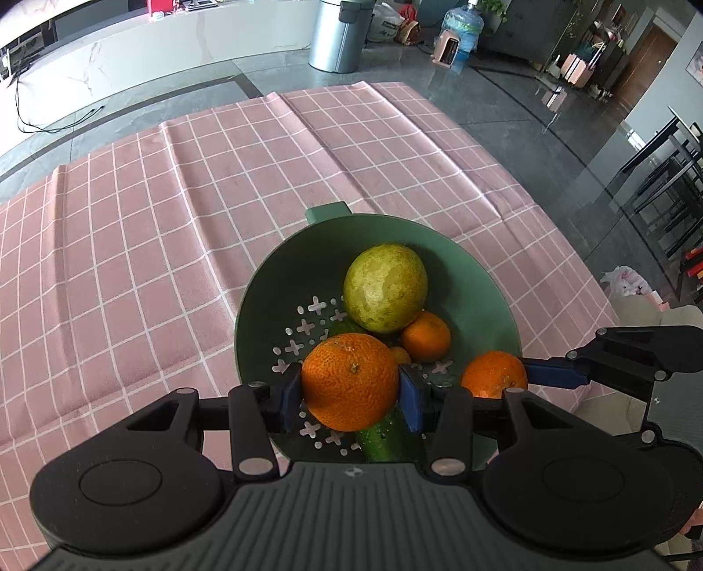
need width of the small greenish fruit at (386, 278)

0.061 meters

Please tell me the depth of the small greenish fruit at (386, 278) as seen from the camera.

0.225 meters

